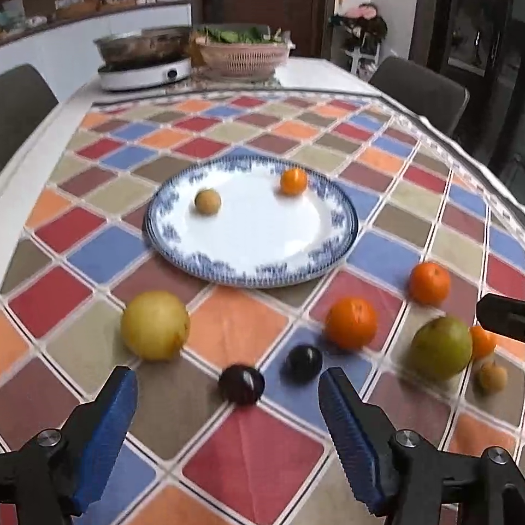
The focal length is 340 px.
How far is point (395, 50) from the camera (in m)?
1.512
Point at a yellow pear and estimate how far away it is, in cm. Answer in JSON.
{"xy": [155, 325], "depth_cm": 21.1}
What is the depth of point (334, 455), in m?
0.190
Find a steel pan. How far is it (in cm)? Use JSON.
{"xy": [145, 58], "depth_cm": 64.8}
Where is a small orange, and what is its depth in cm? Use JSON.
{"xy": [293, 181], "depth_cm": 35.4}
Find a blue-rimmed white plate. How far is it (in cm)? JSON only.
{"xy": [319, 265], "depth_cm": 28.3}
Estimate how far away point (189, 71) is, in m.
0.736
